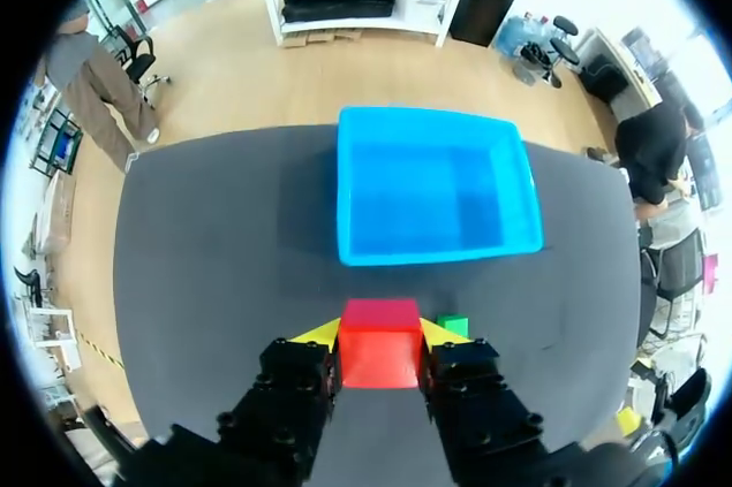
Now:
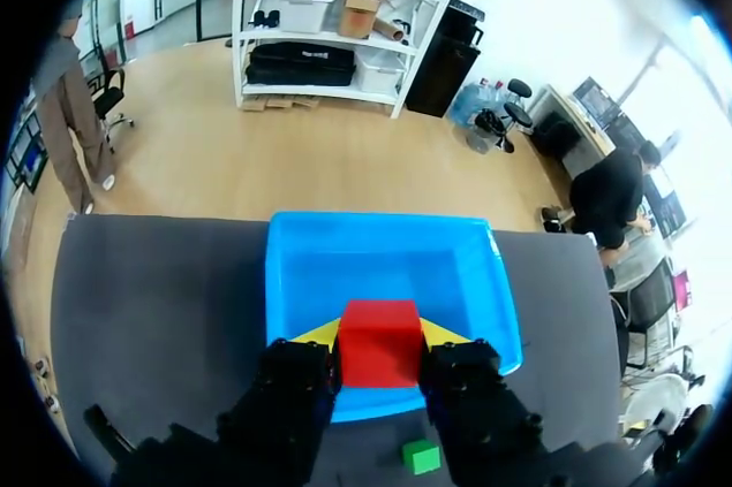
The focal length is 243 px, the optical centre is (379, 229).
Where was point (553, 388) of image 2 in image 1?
[575, 302]
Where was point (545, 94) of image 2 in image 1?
[593, 36]
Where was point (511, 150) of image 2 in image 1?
[558, 85]
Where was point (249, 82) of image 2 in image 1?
[287, 21]
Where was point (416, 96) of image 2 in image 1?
[460, 26]
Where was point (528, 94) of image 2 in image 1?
[575, 33]
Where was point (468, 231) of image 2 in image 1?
[500, 132]
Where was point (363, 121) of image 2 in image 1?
[408, 49]
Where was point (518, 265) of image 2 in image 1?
[548, 176]
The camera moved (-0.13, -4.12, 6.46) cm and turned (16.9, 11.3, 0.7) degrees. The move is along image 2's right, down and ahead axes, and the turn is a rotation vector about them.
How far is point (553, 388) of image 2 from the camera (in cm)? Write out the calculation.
Match in image 1: (575, 302)
Lens distortion: too large to triangulate
Estimated depth ≈ 24.7 cm
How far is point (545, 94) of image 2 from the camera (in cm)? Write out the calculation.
Match in image 1: (593, 36)
Lens distortion: too large to triangulate
Estimated depth ≈ 170.0 cm
